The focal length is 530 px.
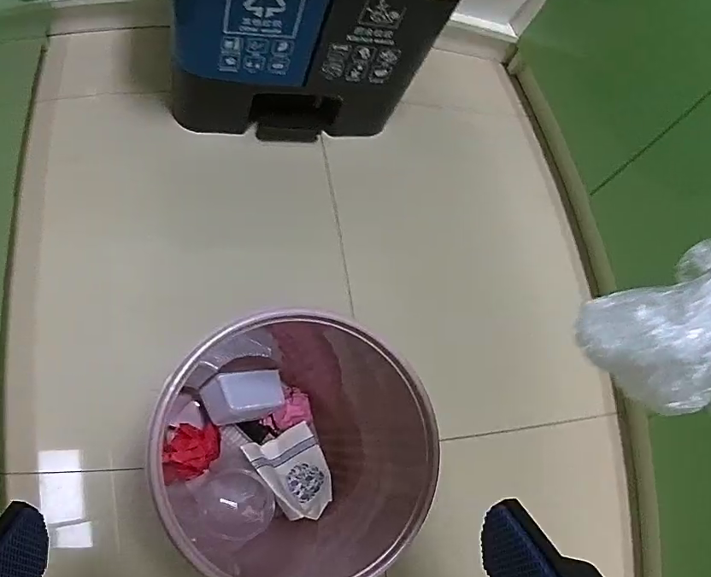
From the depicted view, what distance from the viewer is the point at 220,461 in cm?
47.3

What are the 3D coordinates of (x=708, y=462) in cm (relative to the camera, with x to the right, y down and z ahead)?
(52.8, 22.2, 61.2)

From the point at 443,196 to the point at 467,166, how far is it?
9.9 cm

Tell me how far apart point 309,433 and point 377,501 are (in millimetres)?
114

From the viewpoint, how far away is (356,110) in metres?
0.79

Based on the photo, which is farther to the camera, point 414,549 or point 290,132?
point 290,132

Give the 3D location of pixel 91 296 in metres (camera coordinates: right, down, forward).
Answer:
(-0.337, 0.004, 0.616)

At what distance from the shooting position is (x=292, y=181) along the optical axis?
0.78 metres

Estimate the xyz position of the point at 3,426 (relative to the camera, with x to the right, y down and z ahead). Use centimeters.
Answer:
(-42.2, 15.8, 51.6)

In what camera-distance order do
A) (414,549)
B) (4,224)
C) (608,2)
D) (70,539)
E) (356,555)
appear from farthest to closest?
1. (608,2)
2. (414,549)
3. (4,224)
4. (70,539)
5. (356,555)

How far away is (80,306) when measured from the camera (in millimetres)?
606

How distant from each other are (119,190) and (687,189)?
0.83 m

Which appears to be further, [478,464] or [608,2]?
[608,2]

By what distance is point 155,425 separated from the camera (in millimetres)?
311

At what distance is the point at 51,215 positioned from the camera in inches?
25.28

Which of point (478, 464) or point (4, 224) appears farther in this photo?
point (478, 464)

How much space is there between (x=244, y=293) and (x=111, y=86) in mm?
435

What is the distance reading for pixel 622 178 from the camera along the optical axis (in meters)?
0.80

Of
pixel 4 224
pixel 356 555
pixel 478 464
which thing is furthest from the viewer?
pixel 478 464

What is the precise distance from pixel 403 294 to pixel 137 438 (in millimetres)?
413

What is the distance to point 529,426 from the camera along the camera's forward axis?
0.74m

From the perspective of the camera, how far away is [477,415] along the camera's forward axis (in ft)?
2.36

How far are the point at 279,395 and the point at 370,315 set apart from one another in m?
0.25
